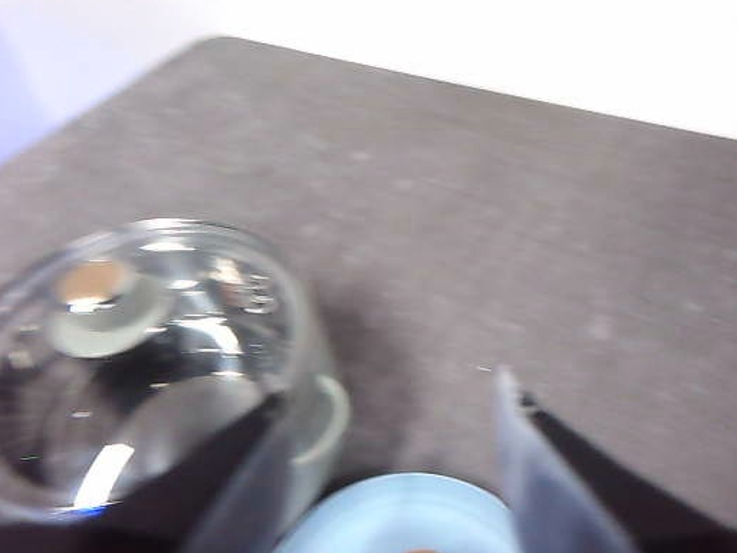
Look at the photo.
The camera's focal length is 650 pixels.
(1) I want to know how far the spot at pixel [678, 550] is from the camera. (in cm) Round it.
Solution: 6 cm
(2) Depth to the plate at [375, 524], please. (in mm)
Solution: 453 mm
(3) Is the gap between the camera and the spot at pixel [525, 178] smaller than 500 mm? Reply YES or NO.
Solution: NO
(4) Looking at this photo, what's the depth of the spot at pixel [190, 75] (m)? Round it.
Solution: 0.99 m
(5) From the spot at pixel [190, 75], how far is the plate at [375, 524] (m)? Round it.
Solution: 0.77 m
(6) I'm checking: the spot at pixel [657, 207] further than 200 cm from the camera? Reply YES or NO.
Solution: NO
